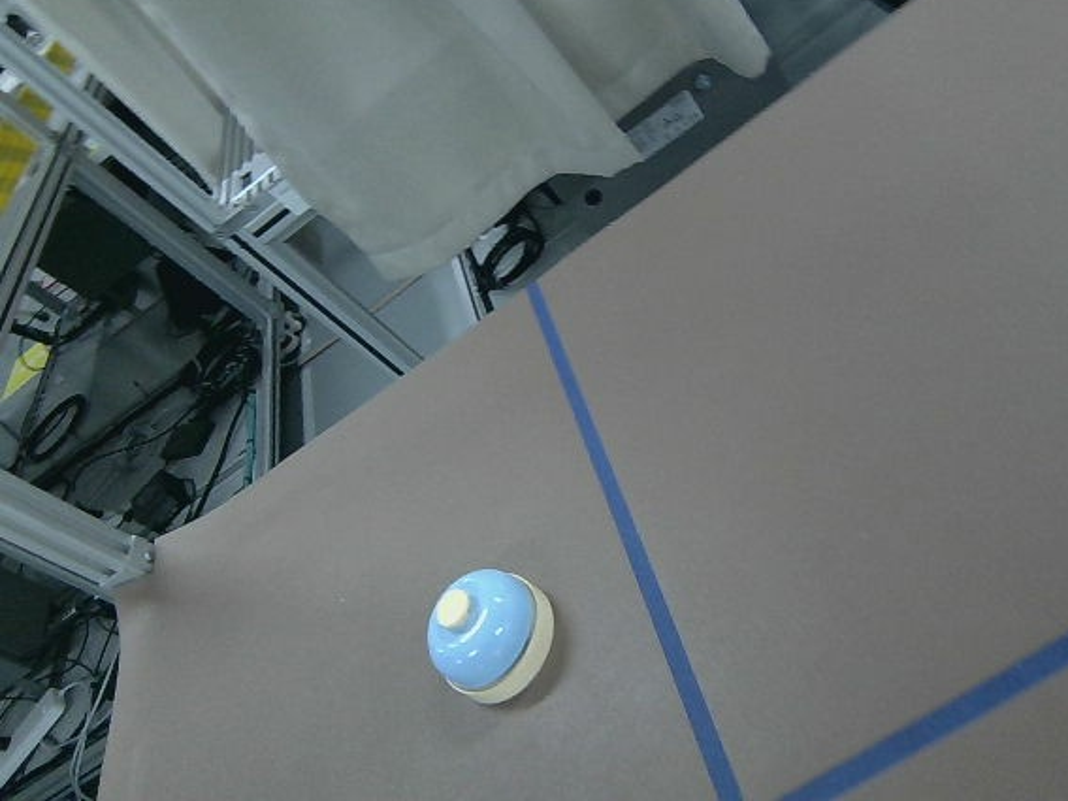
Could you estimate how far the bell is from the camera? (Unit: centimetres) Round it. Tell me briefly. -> The camera is 43 cm from the bell.
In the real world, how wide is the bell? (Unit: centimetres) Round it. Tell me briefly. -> About 6 cm.
